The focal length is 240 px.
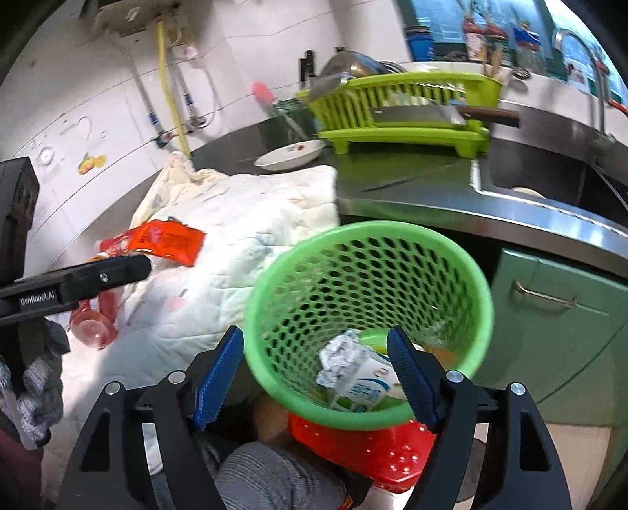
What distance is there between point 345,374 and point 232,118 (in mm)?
867

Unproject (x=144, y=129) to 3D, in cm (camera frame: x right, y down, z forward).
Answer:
(-52.2, -42.7, 52.1)

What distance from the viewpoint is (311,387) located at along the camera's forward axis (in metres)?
0.333

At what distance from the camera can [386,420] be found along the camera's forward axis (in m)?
0.146

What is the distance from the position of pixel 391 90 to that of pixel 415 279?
1.187ft

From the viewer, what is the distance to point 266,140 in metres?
0.711

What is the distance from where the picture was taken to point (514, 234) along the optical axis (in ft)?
0.743

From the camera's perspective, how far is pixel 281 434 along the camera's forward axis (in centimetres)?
60.5

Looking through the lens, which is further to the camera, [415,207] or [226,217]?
[226,217]

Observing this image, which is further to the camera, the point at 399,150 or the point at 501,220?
the point at 399,150

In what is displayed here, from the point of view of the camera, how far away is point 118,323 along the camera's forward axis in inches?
9.93

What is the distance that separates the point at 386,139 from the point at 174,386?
0.534 meters

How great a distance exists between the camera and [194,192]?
622mm

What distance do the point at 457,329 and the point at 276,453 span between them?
0.285 metres

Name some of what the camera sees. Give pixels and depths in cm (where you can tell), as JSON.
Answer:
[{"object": "white plate", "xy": [291, 155]}, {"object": "lime dish rack", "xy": [406, 135], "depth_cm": 41.3}, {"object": "red perforated stool", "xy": [373, 443], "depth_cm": 31.5}, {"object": "crumpled wrapper", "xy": [338, 353], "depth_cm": 39.7}, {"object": "sink", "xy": [550, 177]}, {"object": "steel counter", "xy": [412, 188], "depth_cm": 32.9}]

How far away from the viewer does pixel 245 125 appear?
72.3 centimetres

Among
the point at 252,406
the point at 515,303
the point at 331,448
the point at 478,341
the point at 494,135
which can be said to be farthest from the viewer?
the point at 252,406

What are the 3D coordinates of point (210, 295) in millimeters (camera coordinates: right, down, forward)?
(-128, 35, 280)
